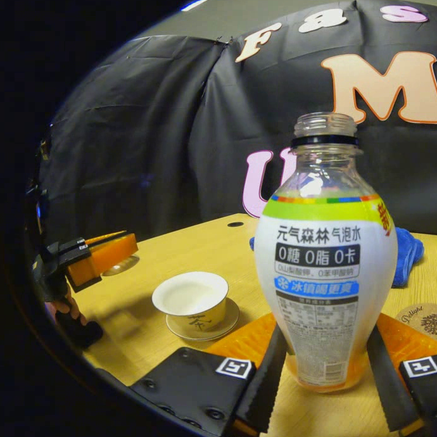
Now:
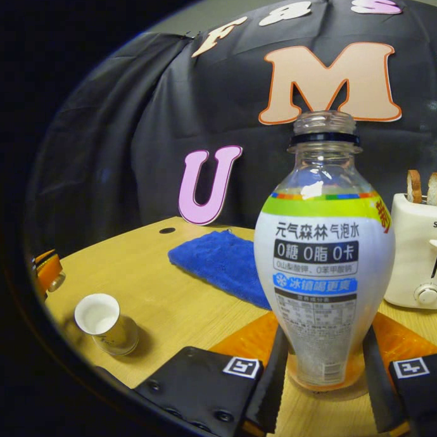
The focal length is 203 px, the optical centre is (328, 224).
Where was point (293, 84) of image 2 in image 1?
[354, 90]
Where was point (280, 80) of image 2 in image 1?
[341, 85]
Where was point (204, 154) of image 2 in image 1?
[268, 154]
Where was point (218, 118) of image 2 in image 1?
[279, 120]
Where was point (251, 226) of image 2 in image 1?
hidden
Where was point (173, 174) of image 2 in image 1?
[235, 172]
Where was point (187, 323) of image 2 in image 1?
hidden
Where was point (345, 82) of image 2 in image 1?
[401, 88]
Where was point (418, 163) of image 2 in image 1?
out of view
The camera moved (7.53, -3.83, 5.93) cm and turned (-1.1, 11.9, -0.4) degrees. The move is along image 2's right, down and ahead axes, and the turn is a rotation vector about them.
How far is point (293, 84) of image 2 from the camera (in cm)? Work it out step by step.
In image 1: (354, 90)
Lens distortion: too large to triangulate
Depth ~ 44.3 cm
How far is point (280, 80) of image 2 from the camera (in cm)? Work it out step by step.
In image 1: (341, 85)
Lens distortion: too large to triangulate
Depth ~ 44.6 cm
